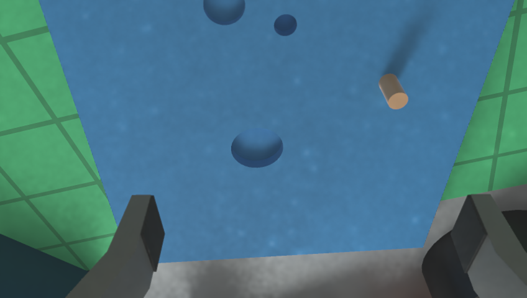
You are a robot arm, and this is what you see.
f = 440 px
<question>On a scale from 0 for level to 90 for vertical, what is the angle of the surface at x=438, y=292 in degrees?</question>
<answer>About 90°</answer>
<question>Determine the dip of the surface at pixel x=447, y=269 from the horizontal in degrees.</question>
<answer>About 90°</answer>
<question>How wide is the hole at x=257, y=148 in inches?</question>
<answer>About 1 in</answer>
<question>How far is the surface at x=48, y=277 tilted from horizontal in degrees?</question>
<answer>About 90°</answer>
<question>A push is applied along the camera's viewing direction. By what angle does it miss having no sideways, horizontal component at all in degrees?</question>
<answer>About 41°</answer>
